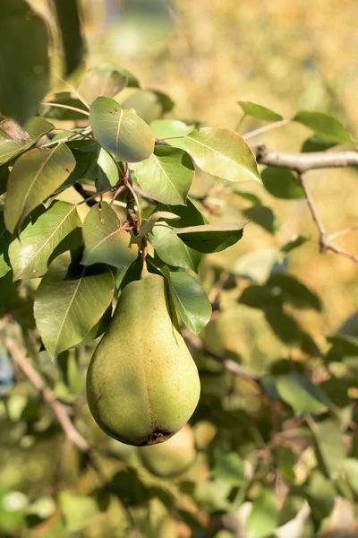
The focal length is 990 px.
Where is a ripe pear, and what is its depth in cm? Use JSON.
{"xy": [142, 369], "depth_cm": 60.4}
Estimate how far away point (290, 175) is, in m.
0.899
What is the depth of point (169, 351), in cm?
61.2
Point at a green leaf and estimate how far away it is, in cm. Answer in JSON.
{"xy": [71, 302], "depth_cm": 60.4}
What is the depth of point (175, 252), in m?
0.648
